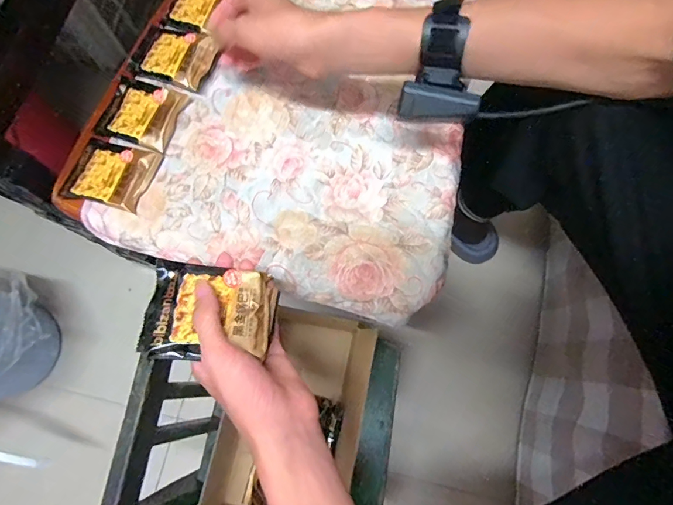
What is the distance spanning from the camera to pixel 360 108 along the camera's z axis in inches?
19.48

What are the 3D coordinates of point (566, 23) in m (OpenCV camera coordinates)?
(0.170, -0.169, 0.308)

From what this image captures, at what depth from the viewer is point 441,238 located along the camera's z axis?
449 millimetres

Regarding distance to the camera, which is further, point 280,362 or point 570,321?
point 570,321

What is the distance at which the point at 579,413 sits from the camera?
1.946ft

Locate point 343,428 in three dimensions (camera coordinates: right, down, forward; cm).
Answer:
(0.8, 21.9, 51.7)

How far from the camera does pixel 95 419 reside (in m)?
0.832

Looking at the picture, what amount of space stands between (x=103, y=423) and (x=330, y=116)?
76.1cm

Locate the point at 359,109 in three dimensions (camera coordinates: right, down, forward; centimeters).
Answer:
(2.7, -16.9, 49.4)

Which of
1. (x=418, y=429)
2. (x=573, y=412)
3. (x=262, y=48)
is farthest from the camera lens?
(x=418, y=429)

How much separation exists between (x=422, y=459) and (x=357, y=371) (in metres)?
0.373

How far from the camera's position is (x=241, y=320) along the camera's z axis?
12.96 inches

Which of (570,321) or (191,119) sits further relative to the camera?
(570,321)

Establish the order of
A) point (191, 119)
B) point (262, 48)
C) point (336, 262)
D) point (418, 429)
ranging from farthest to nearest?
point (418, 429) → point (191, 119) → point (336, 262) → point (262, 48)

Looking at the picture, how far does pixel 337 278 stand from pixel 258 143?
18.5cm

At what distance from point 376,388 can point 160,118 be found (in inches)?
18.64

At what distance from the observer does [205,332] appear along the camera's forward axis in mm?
300

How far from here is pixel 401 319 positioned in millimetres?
440

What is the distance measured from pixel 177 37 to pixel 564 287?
700 millimetres

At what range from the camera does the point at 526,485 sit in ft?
2.263

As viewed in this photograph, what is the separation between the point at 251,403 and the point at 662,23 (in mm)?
388

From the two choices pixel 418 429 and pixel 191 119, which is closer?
pixel 191 119

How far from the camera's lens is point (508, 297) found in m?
0.880
